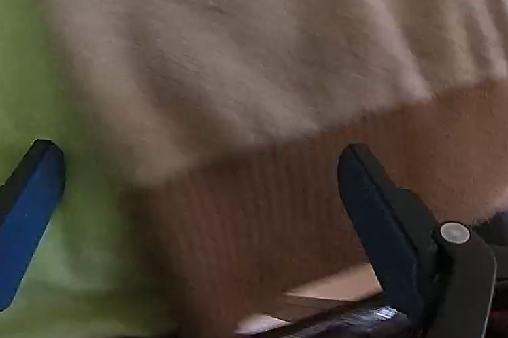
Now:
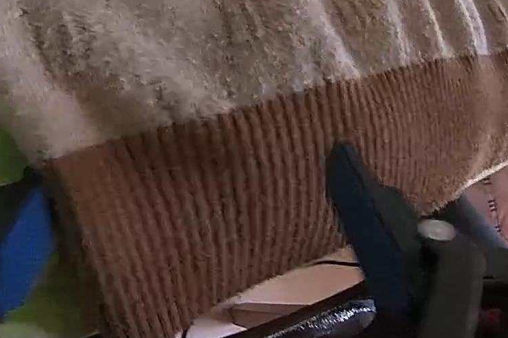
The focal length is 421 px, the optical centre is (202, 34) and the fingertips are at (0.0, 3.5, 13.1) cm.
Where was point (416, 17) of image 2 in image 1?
[476, 37]
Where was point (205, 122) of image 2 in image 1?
[297, 144]
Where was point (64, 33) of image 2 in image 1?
[163, 59]
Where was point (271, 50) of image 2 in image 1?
[352, 74]
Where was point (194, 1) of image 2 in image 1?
[282, 26]
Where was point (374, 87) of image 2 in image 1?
[440, 107]
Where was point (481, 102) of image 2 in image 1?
out of view
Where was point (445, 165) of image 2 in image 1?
[495, 179]
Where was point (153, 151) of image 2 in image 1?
[246, 171]
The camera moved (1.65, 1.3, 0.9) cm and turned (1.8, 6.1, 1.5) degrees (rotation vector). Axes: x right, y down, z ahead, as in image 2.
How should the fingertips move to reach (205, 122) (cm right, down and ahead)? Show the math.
In image 1: (297, 144)
Lens distortion: too large to triangulate
Depth by eye ≈ 12.6 cm
Right of the camera = (x - centre x) · depth / focal length = (205 - 202) · 12.6 / 421 = 0.1 cm
Down from the camera = (y - centre y) · depth / focal length = (122 - 34) · 12.6 / 421 = 2.6 cm
From the fingertips = (right, down, depth) - fingertips = (0.1, 2.6, 12.6) - (0.0, 3.5, 13.1) = (0.1, -0.9, -0.5) cm
Would closing now pinch that exact spot? yes
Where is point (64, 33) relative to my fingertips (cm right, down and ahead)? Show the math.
In image 1: (163, 59)
Lens distortion: too large to triangulate
Depth by eye ≈ 12.7 cm
Right of the camera = (x - centre x) · depth / focal length = (64 - 202) · 12.7 / 421 = -4.2 cm
Down from the camera = (y - centre y) · depth / focal length = (33 - 34) · 12.7 / 421 = 0.0 cm
From the fingertips = (right, down, depth) - fingertips = (-4.2, 0.0, 12.7) - (0.0, 3.5, 13.1) = (-4.2, -3.5, -0.4) cm
Would closing now pinch that exact spot? no
